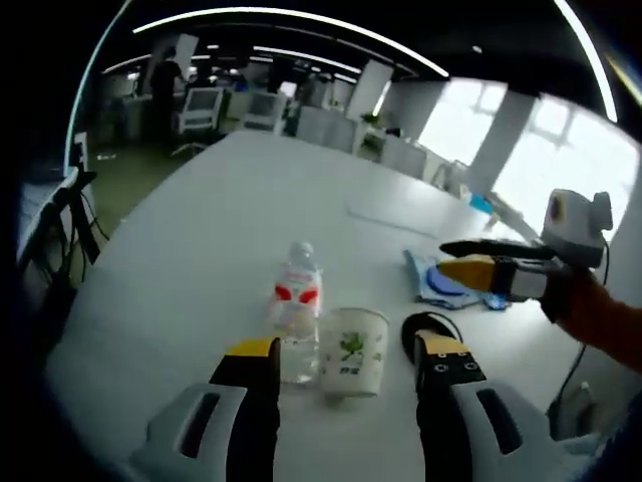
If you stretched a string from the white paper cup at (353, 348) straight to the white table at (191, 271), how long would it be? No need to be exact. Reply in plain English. The straight-line distance between the white paper cup at (353, 348) and the white table at (191, 271) is 222mm.
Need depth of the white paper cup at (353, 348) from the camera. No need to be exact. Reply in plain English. Measured from the camera, the white paper cup at (353, 348) is 176mm away.
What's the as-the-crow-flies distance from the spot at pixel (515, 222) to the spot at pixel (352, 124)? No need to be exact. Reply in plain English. The estimated distance from the spot at pixel (352, 124) to the spot at pixel (515, 222) is 2136mm.
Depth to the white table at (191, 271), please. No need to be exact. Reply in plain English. The depth at the white table at (191, 271) is 227mm.
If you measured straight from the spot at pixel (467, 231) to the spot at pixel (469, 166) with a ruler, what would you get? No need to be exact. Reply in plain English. A string stretched from the spot at pixel (467, 231) to the spot at pixel (469, 166) would measure 2684mm.
